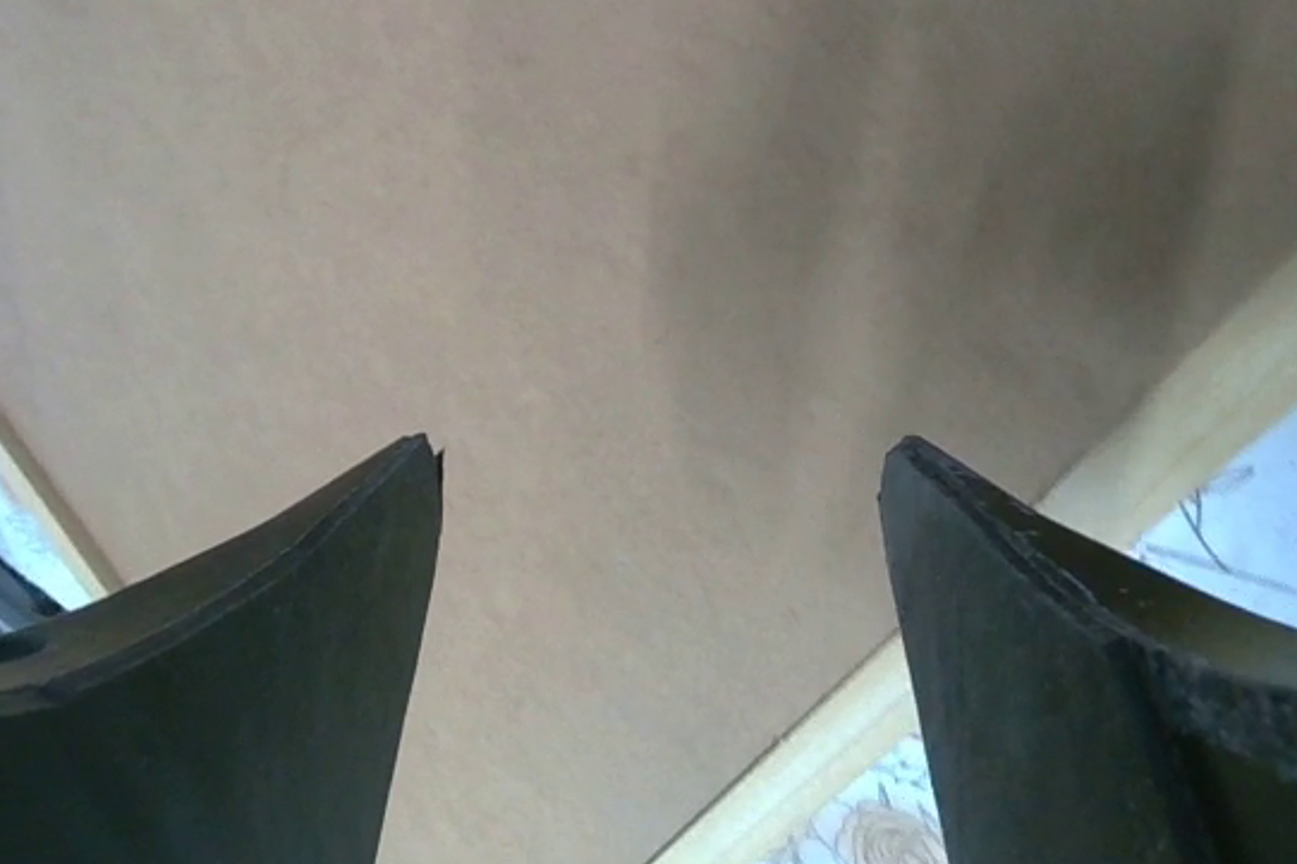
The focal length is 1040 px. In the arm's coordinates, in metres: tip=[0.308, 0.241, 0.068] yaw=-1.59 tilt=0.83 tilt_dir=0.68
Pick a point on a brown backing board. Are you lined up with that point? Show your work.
Brown backing board: pixel (671, 118)
Spot straight below the gripper: (821, 370)
Offset right in the picture ≈ -0.032 m
Offset up in the picture ≈ 0.043 m
Picture right, in the arm's axes = (cos(yaw), sin(yaw)) = (cos(-1.59), sin(-1.59)) = (-0.019, -1.000)
Picture up, in the arm's axes = (-sin(yaw), cos(yaw)) = (1.000, -0.019)
Move = offset right · picture right + offset up · picture up = -0.032 · (-0.019, -1.000) + 0.043 · (1.000, -0.019) = (0.044, 0.031) m
Goal = tip + move = (0.308, 0.241) + (0.044, 0.031) = (0.352, 0.272) m
Length of the move = √(0.044² + 0.031²) = 0.054 m
Lined up (within 0.02 m)? 0.054 ≥ 0.02, so no
